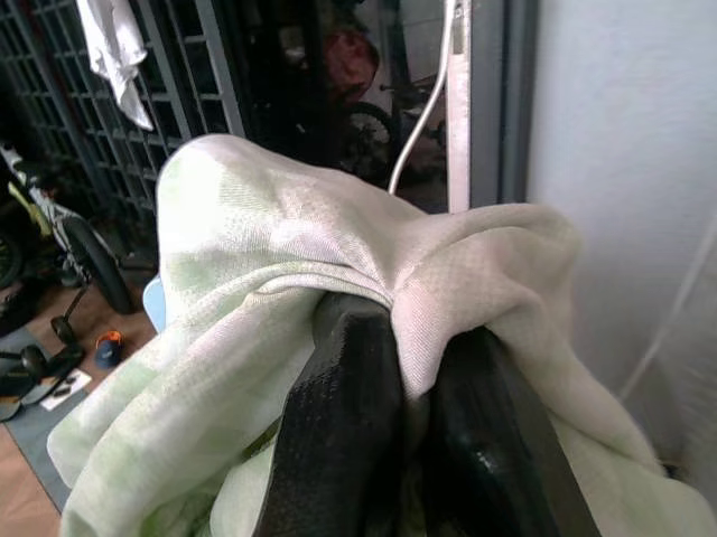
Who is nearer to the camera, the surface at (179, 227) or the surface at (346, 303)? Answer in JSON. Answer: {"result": "surface at (346, 303)"}
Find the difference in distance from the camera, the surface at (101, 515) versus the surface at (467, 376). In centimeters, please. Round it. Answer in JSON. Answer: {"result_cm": 4}
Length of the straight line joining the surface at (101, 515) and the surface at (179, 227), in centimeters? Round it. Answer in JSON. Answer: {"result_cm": 7}
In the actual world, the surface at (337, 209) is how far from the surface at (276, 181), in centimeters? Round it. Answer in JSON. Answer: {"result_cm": 2}
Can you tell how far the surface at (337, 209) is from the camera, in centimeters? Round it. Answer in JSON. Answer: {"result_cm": 9}
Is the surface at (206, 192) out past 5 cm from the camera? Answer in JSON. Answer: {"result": true}
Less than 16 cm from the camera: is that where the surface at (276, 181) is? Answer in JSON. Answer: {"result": true}
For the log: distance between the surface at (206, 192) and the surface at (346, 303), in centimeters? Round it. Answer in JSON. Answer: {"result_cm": 4}
